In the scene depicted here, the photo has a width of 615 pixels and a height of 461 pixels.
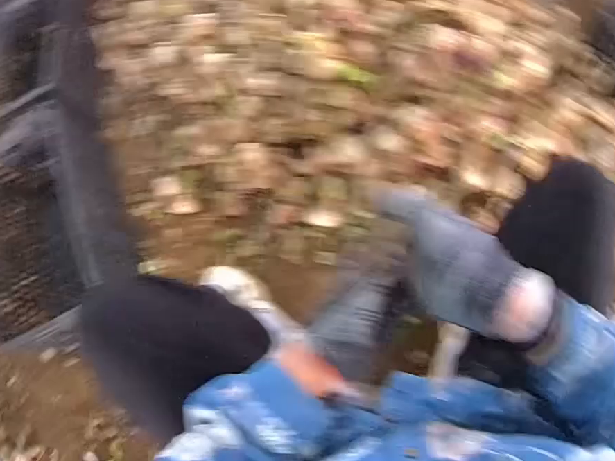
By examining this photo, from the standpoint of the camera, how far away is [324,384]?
309mm

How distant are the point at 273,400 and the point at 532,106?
643 mm

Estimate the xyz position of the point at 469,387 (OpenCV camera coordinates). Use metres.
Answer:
(0.185, 0.186, 0.440)

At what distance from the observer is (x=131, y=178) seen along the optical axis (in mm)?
895

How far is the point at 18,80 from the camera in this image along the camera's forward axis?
0.93 m

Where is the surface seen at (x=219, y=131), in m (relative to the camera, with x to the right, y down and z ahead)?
(-0.177, -0.198, 0.832)

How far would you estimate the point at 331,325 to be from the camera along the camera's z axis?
0.31 metres

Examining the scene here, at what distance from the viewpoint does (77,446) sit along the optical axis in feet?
2.58

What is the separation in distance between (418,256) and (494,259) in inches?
2.29

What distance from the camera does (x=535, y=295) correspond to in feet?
0.92

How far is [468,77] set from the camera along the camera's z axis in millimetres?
660

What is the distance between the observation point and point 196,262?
882 millimetres

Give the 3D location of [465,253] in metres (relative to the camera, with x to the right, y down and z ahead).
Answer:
(0.116, 0.021, 0.298)

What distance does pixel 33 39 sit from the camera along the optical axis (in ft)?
3.03
